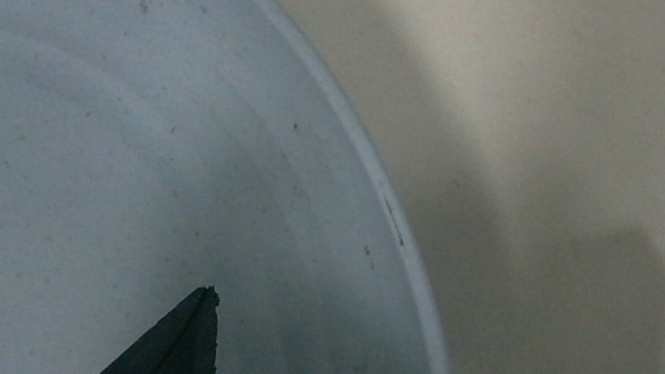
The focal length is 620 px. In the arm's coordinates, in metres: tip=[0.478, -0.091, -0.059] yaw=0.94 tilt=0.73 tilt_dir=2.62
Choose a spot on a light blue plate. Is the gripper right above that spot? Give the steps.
Light blue plate: pixel (125, 136)
Going straight down, the gripper lands at: (440, 290)
Error right in the image: about -0.057 m
Error up in the image: about 0.026 m
Image right, in the arm's axes = (cos(yaw), sin(yaw)) = (cos(0.94), sin(0.94)) = (0.590, 0.808)
Image up, in the arm's axes = (-sin(yaw), cos(yaw)) = (-0.808, 0.590)
Move = error right * image right + error up * image up = -0.057 * (0.590, 0.808) + 0.026 * (-0.808, 0.590) = (-0.055, -0.031) m
Goal = tip + move = (0.478, -0.091) + (-0.055, -0.031) = (0.423, -0.122) m
Length of the move = sqrt((-0.055)^2 + (-0.031)^2) = 0.063 m
Lined up (within 0.02 m)? 0.063 >= 0.02, so no
